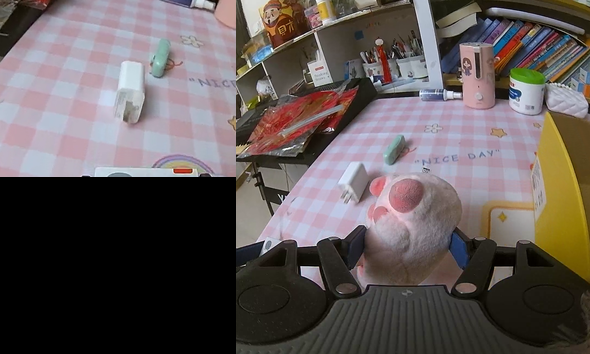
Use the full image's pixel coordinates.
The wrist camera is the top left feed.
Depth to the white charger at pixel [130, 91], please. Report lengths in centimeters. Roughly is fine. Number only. 30
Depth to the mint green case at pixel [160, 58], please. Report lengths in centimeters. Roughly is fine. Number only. 39
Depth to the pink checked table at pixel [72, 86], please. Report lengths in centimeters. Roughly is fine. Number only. 35
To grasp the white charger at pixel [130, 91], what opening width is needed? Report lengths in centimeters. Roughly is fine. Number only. 3
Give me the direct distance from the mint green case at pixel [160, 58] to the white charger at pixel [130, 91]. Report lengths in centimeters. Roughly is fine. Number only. 11
